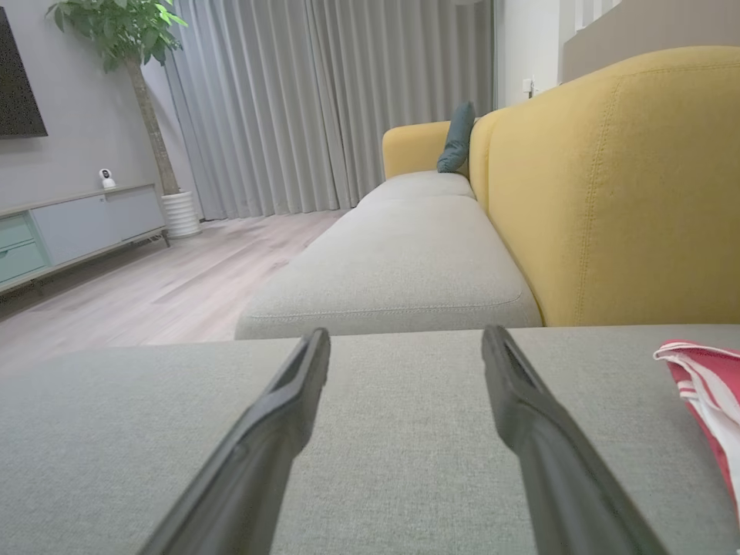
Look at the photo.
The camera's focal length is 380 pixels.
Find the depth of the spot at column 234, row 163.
Roughly 411.4 centimeters
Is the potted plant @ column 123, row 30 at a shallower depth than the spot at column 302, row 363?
No
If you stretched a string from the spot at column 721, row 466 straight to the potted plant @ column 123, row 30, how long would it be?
Roughly 391.6 centimeters
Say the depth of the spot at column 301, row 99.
Roughly 377.1 centimeters
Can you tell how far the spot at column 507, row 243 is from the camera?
Roughly 102.4 centimeters
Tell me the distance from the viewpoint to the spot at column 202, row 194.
Roughly 429.6 centimeters
